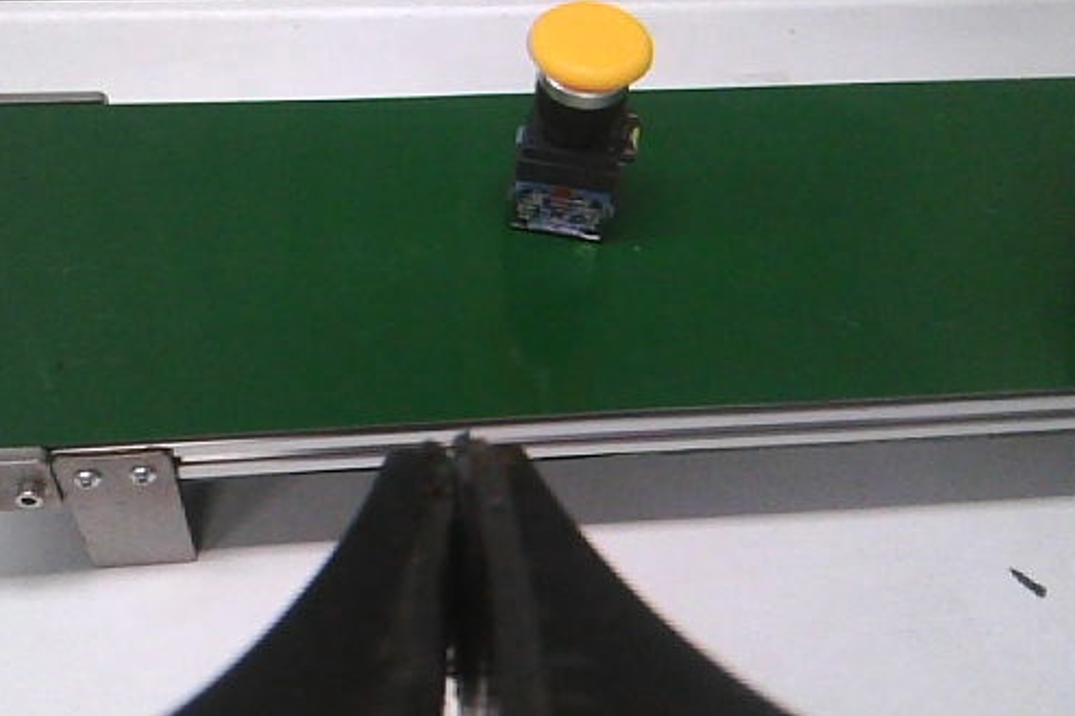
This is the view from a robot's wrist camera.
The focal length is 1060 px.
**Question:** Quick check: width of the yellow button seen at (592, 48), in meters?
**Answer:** About 0.037 meters.

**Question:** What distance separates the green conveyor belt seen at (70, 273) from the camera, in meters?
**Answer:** About 0.355 meters.

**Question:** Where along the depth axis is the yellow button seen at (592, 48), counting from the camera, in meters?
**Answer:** About 0.322 meters.

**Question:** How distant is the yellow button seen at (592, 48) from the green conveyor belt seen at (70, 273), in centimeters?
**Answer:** About 18.5 centimeters.

